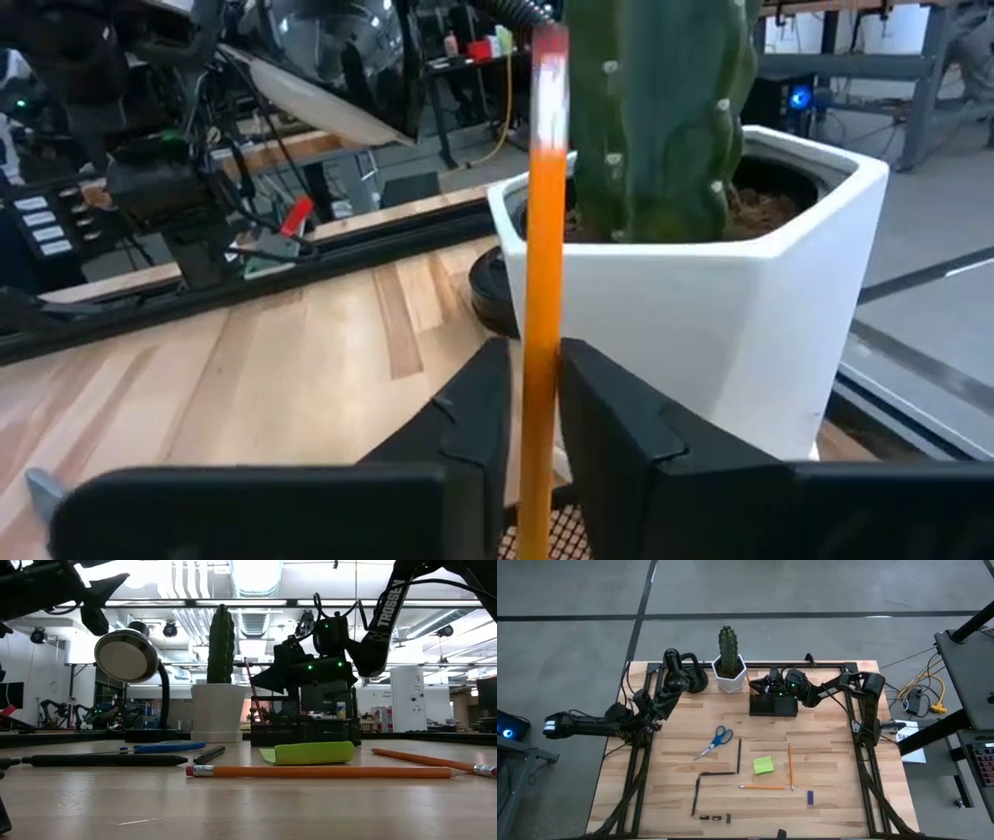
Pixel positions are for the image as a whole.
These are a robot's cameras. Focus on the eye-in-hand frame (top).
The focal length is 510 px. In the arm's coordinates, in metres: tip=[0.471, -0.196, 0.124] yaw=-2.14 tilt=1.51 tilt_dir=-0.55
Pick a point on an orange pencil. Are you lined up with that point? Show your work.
Orange pencil: at (543, 234)
Where the gripper would land if lowered vertically: (543, 362)
Offset right in the image ≈ 0.004 m
Offset up in the image ≈ 0.000 m
Image right, in the arm's axes = (cos(yaw), sin(yaw)) = (cos(-2.14), sin(-2.14)) = (-0.539, -0.842)
Image up, in the arm's axes = (-sin(yaw), cos(yaw)) = (0.842, -0.539)
Move = offset right × image right + offset up × image up = 0.004 × (-0.539, -0.842) + 0.000 × (0.842, -0.539) = (-0.002, -0.003) m
New position = tip + move = (0.471, -0.196) + (-0.002, -0.003) = (0.469, -0.199) m
Length of the move = √((-0.002)² + (-0.003)²) = 0.004 m
Lined up (within 0.02 m)? 0.004 < 0.02, so yes
